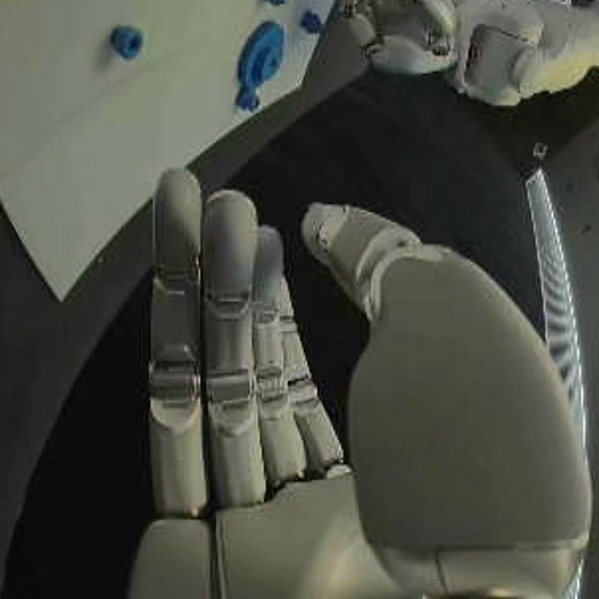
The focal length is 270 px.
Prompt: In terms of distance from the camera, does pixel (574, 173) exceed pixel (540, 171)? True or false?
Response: false

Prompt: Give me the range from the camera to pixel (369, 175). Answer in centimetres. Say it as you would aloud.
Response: one hundred twelve centimetres

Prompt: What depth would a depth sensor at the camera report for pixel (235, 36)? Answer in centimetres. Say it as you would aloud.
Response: nineteen centimetres

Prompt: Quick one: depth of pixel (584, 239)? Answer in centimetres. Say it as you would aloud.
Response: one hundred six centimetres

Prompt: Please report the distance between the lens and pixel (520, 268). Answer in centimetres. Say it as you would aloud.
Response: one hundred thirty-nine centimetres

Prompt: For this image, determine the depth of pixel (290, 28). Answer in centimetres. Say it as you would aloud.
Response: twenty-five centimetres

